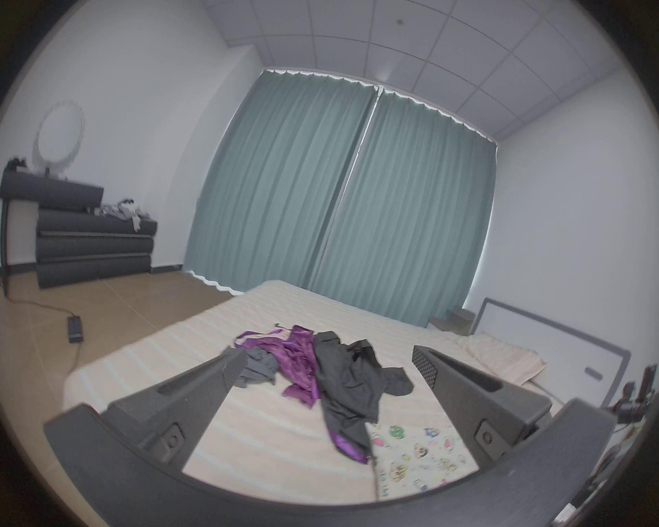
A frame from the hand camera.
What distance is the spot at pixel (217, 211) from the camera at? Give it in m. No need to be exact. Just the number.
1.79
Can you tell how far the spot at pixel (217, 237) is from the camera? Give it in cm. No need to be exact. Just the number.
182
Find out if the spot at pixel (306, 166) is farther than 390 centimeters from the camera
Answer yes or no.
No.
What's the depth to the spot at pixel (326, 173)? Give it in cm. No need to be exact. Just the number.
170
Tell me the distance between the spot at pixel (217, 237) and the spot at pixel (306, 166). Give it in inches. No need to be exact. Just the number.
49
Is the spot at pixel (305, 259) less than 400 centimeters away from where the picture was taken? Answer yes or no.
Yes.
